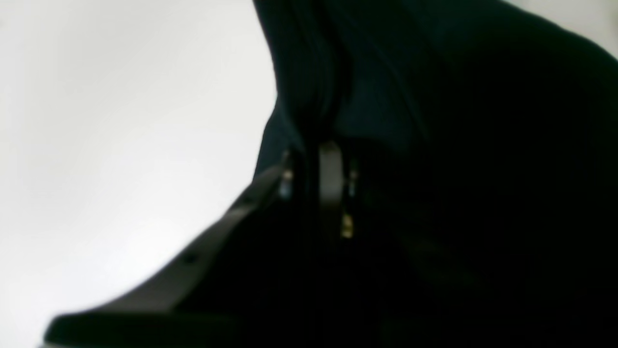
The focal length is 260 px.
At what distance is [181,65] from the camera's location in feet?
0.38

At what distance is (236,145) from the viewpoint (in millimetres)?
117

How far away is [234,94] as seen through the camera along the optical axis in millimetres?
117

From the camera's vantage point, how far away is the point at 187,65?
116 mm
